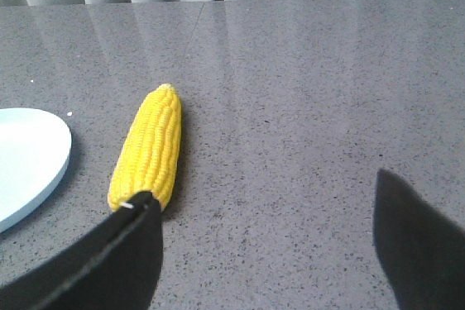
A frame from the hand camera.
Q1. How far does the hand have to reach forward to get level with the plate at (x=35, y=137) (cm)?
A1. 29.6 cm

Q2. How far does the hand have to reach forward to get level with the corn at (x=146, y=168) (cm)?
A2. 20.0 cm

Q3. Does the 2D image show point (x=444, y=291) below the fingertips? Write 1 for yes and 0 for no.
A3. 1

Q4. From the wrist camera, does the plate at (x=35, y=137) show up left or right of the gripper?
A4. Left

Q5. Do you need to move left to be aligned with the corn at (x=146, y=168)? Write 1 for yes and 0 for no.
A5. 1

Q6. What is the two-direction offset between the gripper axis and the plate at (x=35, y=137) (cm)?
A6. 24.5 cm to the left, then 11.4 cm down

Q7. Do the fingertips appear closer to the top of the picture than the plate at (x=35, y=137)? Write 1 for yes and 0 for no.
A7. 0

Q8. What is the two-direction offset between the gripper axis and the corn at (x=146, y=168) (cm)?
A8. 10.1 cm to the left, then 9.6 cm down

